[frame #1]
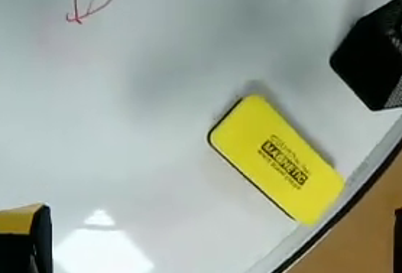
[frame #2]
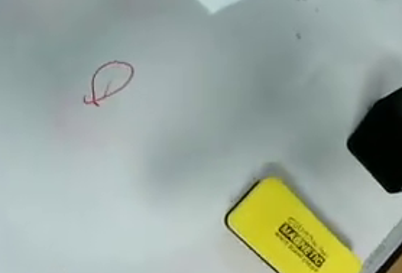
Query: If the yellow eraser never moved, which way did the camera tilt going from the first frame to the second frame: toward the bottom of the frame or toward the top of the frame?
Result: toward the top of the frame
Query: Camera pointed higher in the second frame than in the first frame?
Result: yes
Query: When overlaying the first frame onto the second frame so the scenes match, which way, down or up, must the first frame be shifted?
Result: down
